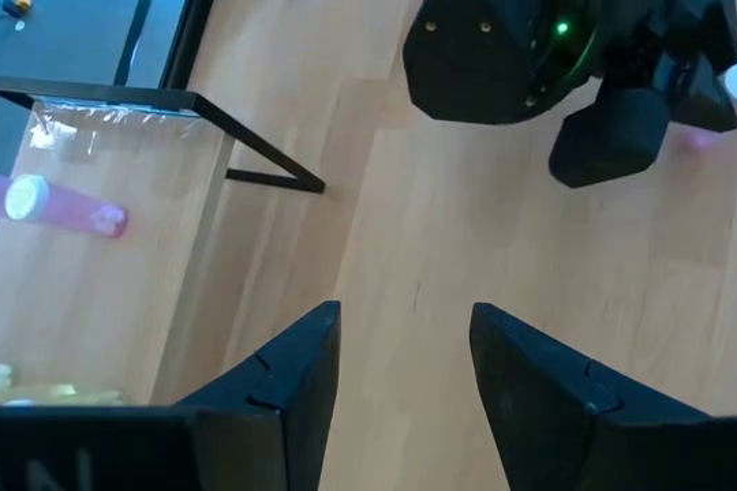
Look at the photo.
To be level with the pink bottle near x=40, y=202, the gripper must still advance 139 mm.
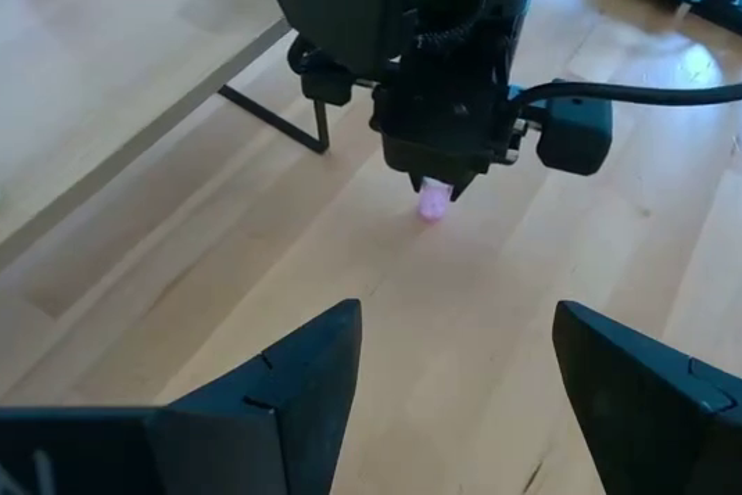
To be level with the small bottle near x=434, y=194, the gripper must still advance 268 mm.
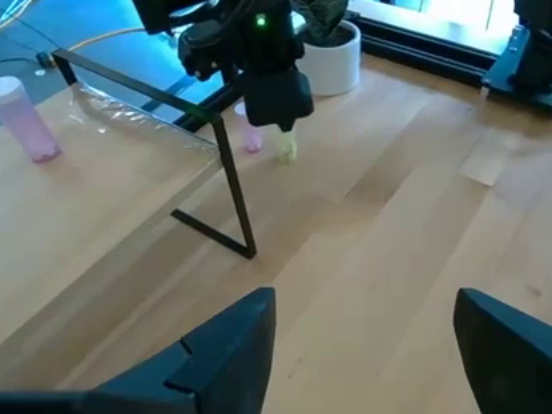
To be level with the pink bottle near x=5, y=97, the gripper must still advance 223 mm.
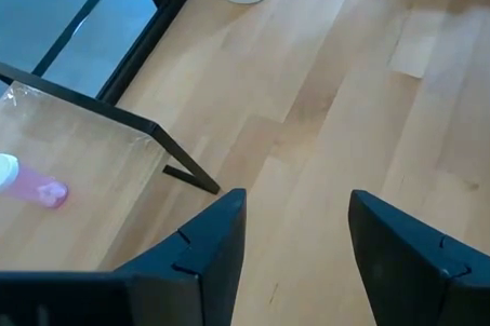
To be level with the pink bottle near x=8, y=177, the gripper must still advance 118 mm.
